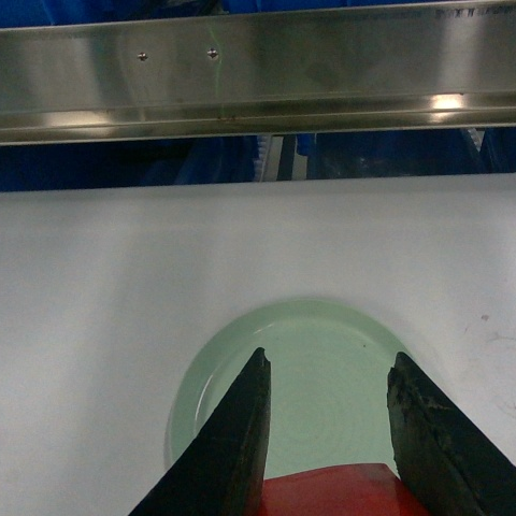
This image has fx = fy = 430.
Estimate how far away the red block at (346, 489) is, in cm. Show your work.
Physical span ≈ 2.9 cm
Endpoints: (262, 489), (406, 489)
Span in pixels = 406 − 262 = 144 px
Depth = focal length × physical span ÷ span in pixels = 430 × 2.9 ÷ 144 = 8.7 cm
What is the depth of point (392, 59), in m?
0.329
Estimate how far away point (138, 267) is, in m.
0.415
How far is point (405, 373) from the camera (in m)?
0.087
